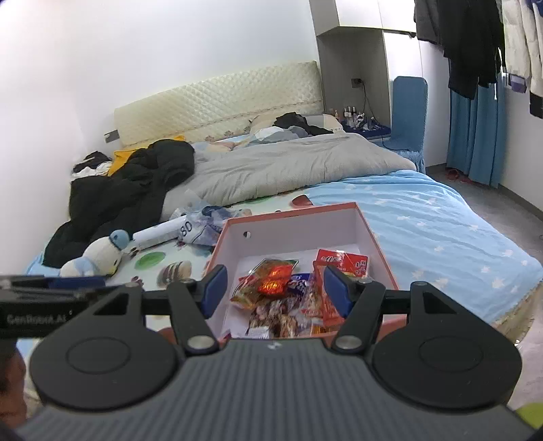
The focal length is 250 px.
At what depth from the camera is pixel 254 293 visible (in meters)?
0.46

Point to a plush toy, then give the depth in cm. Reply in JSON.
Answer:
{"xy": [98, 254], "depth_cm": 57.4}

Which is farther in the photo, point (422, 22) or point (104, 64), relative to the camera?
point (104, 64)

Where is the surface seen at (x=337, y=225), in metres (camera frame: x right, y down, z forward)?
(0.143, 0.036, 0.569)

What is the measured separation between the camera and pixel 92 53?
4.881ft

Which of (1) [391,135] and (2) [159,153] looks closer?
(2) [159,153]

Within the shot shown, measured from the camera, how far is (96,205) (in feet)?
2.47

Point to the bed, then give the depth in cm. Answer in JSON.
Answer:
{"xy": [441, 231], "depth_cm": 55.8}

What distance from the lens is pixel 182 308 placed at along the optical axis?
7.2 cm

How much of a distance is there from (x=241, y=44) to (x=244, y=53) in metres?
0.08

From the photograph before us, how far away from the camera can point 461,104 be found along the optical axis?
5.290ft

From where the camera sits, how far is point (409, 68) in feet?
5.01

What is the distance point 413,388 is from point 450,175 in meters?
2.51

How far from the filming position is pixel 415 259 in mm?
490

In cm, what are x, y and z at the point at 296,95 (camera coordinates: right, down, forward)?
(17.2, -94.7, 192.6)

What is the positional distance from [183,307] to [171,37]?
2.29m

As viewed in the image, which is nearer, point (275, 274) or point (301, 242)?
point (275, 274)

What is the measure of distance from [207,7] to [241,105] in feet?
3.17

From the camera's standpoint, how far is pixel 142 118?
1802 mm
